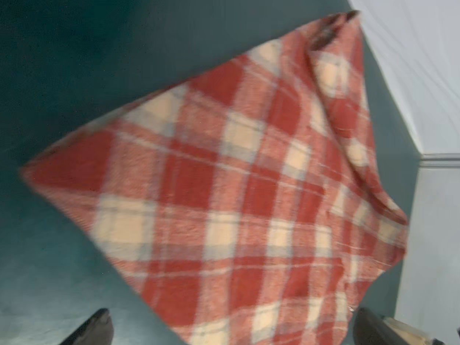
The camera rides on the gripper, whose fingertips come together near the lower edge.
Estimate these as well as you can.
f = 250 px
> In a straight line, how far is the plaid cloth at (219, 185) from the fingertips? No need to be exact.
15cm
